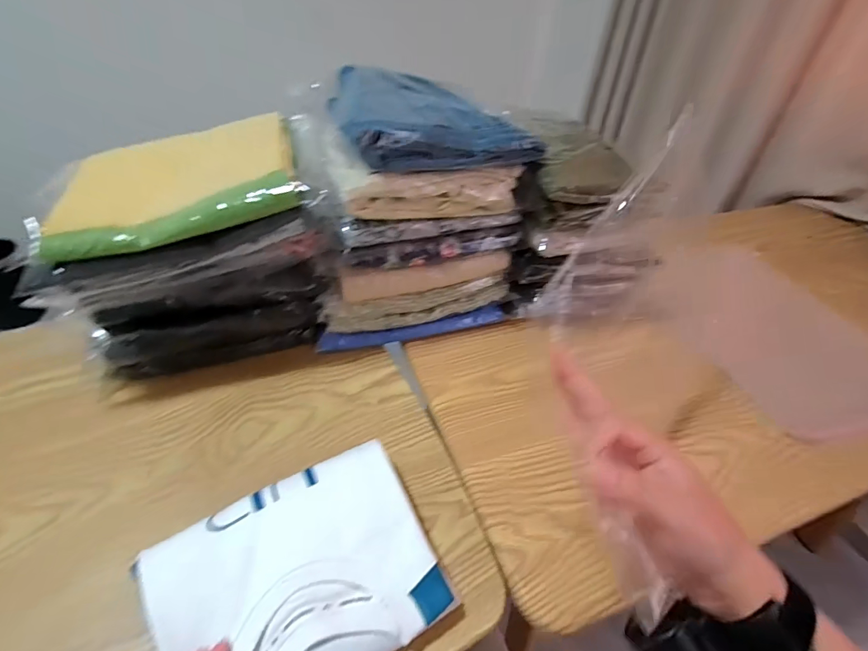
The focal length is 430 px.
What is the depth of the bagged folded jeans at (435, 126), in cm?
49.5
